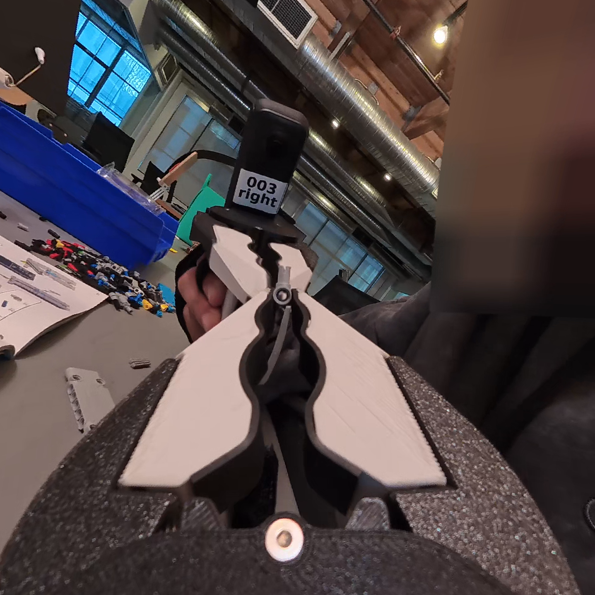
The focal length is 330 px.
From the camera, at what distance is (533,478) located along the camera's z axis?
25.9 cm

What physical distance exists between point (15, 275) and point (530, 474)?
469mm

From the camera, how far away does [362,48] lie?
3.868m

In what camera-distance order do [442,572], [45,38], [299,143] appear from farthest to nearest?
[45,38], [299,143], [442,572]

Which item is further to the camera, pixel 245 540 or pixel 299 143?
pixel 299 143

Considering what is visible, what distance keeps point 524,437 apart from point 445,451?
10.70 inches

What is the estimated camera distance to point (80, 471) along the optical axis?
61 mm

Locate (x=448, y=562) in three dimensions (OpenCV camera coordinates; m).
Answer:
(0.022, 0.039, 0.047)

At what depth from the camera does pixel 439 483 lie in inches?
2.43

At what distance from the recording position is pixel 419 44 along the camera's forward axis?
11.298 ft

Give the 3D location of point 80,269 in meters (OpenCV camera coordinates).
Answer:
(-0.269, -0.032, 0.408)

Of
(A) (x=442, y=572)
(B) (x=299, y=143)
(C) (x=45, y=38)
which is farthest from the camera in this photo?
(C) (x=45, y=38)

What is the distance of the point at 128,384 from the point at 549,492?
34.0 centimetres

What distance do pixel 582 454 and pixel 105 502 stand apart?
1.035 feet

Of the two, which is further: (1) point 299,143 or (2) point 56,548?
(1) point 299,143

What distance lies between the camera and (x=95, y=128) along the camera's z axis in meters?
3.119

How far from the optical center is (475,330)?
1.085ft

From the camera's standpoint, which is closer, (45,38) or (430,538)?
(430,538)

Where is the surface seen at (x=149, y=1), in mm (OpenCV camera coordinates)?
(-1993, -3918, 4744)

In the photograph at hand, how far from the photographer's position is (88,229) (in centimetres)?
51.8

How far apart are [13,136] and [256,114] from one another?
1.453ft

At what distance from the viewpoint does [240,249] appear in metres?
0.199

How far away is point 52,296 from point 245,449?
32.1 cm
